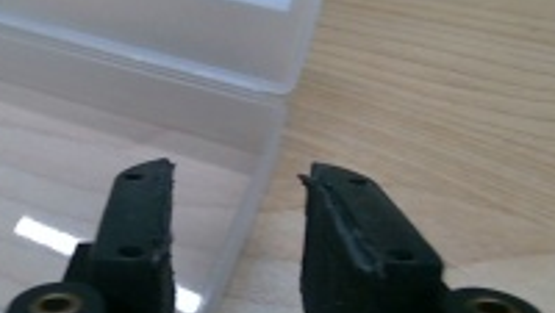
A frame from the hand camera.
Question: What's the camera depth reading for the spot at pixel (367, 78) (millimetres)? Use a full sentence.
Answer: The camera is separated from the spot at pixel (367, 78) by 178 millimetres.

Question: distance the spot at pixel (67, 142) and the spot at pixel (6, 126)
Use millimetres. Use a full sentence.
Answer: Going straight from the spot at pixel (67, 142) to the spot at pixel (6, 126) covers 19 millimetres.

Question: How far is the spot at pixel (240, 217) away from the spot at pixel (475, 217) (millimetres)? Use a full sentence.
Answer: In the real scene, the spot at pixel (240, 217) and the spot at pixel (475, 217) are separated by 57 millimetres, point to point.

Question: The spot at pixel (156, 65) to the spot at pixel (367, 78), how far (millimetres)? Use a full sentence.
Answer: In the real scene, the spot at pixel (156, 65) and the spot at pixel (367, 78) are separated by 62 millimetres, point to point.

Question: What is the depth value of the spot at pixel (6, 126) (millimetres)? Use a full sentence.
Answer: The distance from the camera to the spot at pixel (6, 126) comes out to 157 millimetres.

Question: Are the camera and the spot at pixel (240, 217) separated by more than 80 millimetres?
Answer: Yes

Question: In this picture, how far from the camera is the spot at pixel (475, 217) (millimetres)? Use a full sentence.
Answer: From where the picture was taken, the spot at pixel (475, 217) is about 153 millimetres away.

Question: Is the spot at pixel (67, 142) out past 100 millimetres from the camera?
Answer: Yes

